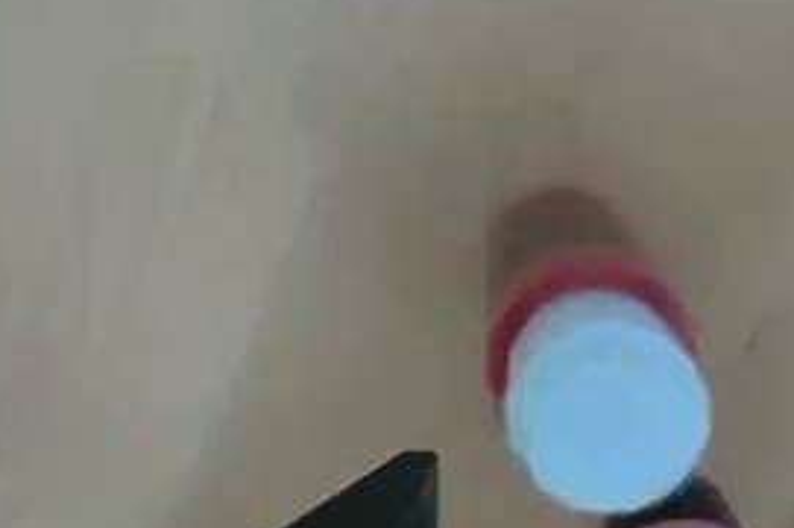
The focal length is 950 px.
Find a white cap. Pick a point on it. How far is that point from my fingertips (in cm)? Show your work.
Where the fingertips would meet: pixel (624, 495), depth ≈ 11.0 cm
White cap: pixel (607, 394), depth ≈ 12.6 cm
Forward = object depth − fingertip depth = 12.6 − 11.0 = 1.6 cm
Right of the fingertips ≈ -0.1 cm
Down from the fingertips ≈ -1.0 cm
Distance = √(forward² + right² + down²) = √(1.6² + (-0.1)² + (-1.0)²) = 1.9 cm
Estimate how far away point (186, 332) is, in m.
0.222
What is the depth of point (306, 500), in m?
0.236
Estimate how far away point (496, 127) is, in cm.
21.2
